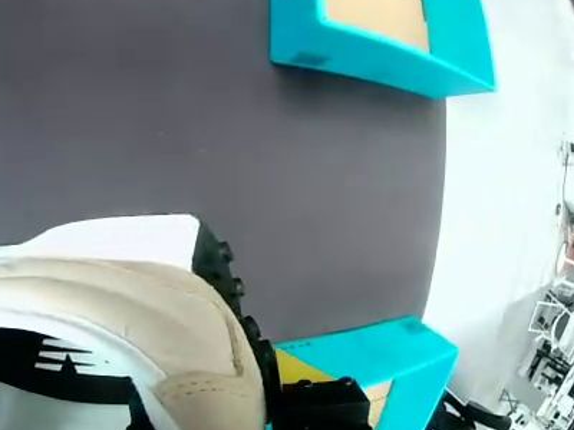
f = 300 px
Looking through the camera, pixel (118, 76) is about 11.8 inches away.
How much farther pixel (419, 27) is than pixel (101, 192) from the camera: 4.4 inches.
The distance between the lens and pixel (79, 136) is 11.7 inches.
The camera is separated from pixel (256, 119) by 14.6 inches.
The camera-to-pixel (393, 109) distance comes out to 17.4 inches.
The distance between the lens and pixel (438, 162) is 19.5 inches.
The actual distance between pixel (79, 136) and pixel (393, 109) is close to 17.7 inches.
